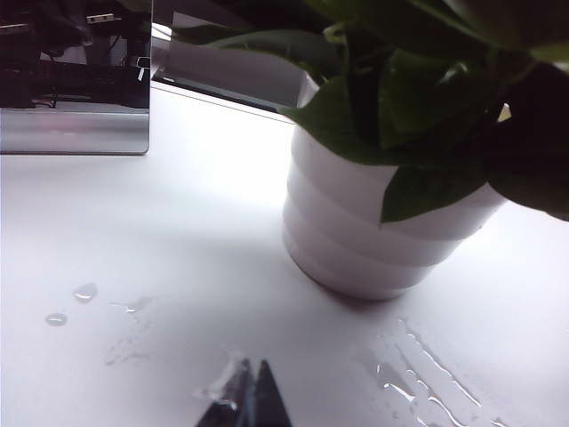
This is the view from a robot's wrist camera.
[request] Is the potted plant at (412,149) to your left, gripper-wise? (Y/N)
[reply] N
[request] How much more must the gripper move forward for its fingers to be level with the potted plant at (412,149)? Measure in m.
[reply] 0.080 m
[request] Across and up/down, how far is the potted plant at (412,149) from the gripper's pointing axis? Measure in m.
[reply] right: 0.054 m / up: 0.027 m
